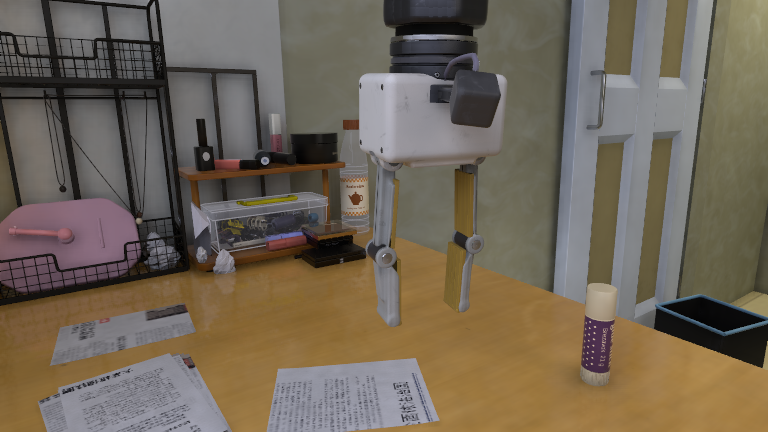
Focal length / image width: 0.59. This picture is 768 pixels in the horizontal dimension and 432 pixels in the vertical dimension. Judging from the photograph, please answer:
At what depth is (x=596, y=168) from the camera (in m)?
1.508

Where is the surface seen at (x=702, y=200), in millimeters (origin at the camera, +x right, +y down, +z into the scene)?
(1346, -65, 1935)

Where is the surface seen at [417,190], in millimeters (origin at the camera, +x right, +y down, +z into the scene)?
(85, -65, 1166)

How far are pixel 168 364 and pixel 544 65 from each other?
126.6 centimetres

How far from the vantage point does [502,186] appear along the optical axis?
1336mm

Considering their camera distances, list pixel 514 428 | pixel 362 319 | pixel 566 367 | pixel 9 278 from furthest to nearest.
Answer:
pixel 9 278
pixel 362 319
pixel 566 367
pixel 514 428

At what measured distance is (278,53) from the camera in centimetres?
90.8

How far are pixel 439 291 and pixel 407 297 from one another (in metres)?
0.051

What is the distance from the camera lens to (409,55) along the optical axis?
1.027 feet

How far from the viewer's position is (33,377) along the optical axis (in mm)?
457

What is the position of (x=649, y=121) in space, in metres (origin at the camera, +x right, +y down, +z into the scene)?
(0.929, -0.331, 1.603)

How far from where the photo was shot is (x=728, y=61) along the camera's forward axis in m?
1.982

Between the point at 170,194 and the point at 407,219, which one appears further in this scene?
the point at 407,219

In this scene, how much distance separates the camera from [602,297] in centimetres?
40.4

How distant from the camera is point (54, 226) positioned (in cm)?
71.0

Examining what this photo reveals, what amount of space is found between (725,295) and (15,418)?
293.5 centimetres

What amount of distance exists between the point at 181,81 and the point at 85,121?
0.168m

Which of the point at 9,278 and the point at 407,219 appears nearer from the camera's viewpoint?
the point at 9,278

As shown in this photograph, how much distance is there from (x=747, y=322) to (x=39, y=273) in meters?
2.090

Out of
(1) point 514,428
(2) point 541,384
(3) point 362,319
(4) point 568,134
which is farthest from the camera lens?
(4) point 568,134

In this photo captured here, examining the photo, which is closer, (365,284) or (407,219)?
(365,284)

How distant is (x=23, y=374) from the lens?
1.519 ft

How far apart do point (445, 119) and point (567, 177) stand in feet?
4.035
